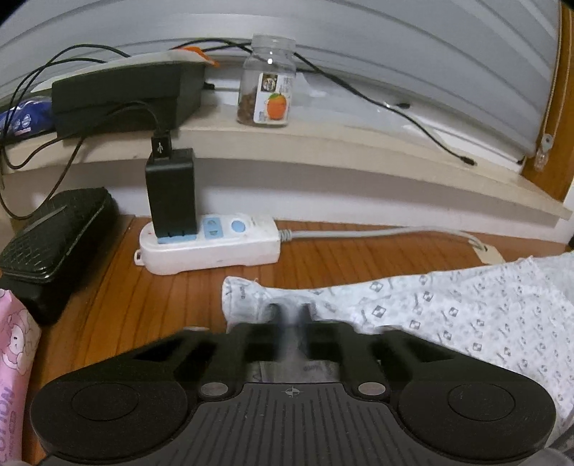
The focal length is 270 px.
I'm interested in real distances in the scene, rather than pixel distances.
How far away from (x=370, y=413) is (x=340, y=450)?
14 mm

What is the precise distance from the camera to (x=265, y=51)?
0.609ft

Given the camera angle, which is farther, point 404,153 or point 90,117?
point 404,153

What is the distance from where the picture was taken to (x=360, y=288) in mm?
213

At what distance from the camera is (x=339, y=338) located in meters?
0.088

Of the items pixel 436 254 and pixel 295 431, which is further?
pixel 436 254

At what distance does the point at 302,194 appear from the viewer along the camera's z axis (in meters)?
0.299

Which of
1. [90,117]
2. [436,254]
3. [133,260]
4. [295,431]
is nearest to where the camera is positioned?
[295,431]

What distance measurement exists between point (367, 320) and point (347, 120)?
0.743ft

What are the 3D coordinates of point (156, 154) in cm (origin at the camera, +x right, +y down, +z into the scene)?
(-10.3, -6.8, 17.6)

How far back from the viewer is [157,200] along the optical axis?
0.615ft

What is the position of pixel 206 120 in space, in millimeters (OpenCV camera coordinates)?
(-81, -116, 223)

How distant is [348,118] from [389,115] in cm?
5.7

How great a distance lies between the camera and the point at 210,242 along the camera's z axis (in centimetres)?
21.8

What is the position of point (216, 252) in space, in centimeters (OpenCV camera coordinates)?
(-6.5, 0.6, 22.1)

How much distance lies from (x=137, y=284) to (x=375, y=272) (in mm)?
224

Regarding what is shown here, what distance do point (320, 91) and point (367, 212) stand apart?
161 millimetres

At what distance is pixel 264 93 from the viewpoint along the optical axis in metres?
0.199

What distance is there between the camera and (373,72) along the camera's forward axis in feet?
0.948

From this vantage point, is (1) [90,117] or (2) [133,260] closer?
(1) [90,117]

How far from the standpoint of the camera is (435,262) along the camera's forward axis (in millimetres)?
296

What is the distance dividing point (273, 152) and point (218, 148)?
1.85 inches

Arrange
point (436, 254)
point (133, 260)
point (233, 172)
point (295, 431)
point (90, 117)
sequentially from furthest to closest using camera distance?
point (436, 254)
point (233, 172)
point (133, 260)
point (90, 117)
point (295, 431)
